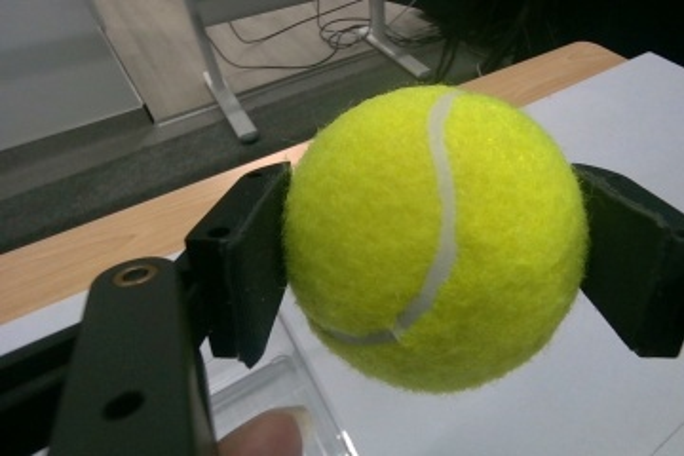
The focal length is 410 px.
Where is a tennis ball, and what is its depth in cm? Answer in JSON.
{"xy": [434, 234], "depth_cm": 7.8}
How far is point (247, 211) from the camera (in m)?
0.084
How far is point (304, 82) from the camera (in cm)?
175.9
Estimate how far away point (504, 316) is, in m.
0.081
